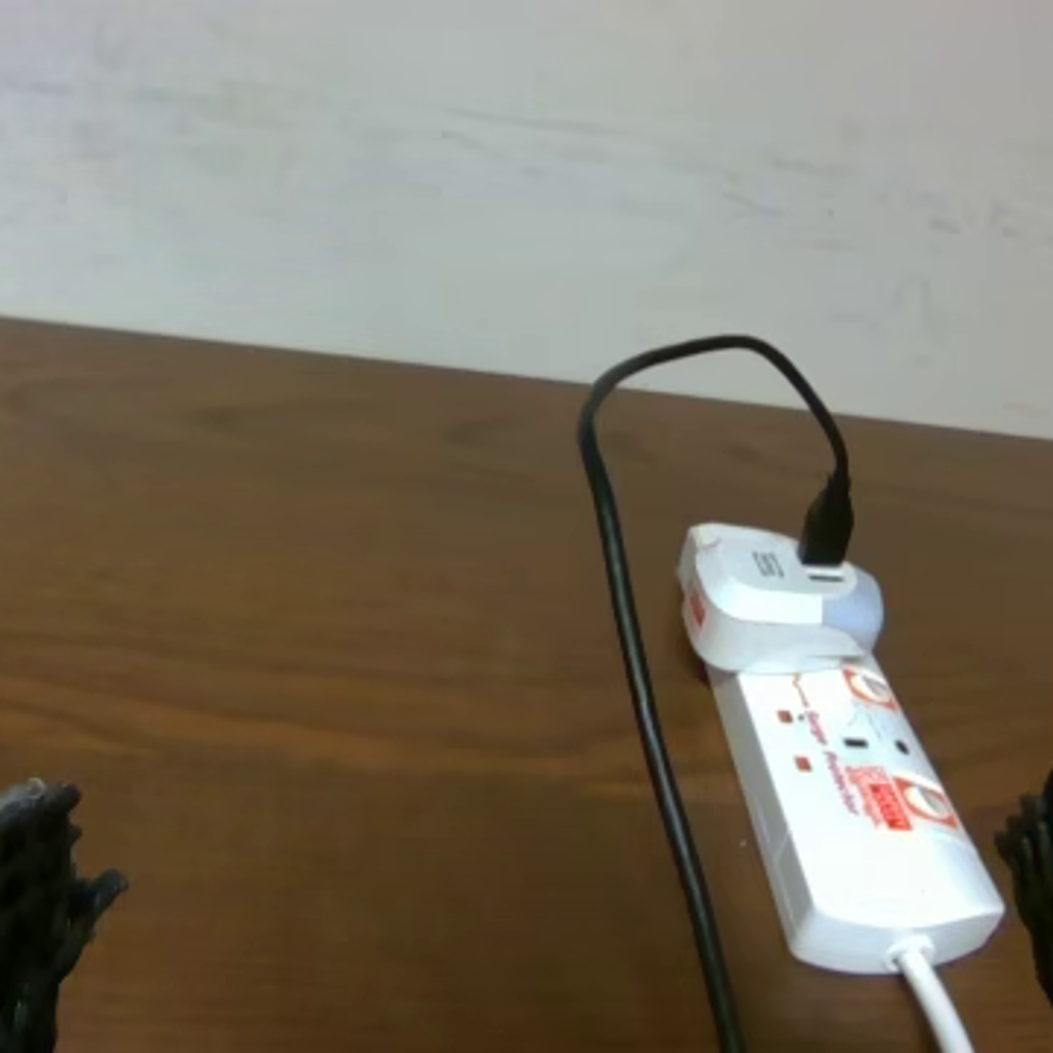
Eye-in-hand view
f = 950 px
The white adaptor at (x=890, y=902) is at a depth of 0.270 m.
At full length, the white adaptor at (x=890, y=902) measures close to 0.166 m.
